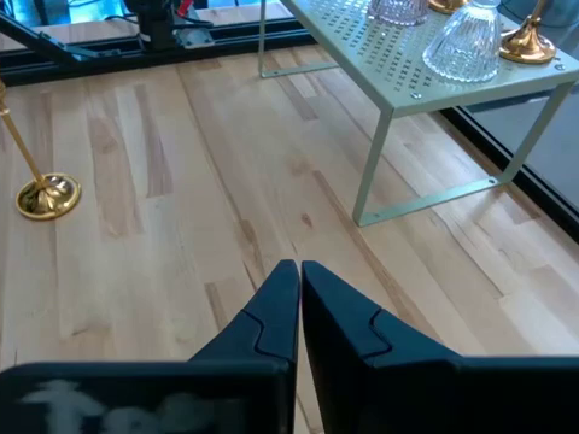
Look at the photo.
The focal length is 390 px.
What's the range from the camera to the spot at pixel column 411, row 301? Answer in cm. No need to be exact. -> 39
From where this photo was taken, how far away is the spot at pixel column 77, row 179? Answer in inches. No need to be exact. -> 18
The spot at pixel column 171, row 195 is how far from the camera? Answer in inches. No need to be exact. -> 17
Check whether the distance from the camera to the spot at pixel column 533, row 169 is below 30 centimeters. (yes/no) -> No
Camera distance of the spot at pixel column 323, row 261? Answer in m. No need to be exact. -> 0.41
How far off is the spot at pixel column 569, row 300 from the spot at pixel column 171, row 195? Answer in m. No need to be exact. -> 0.43
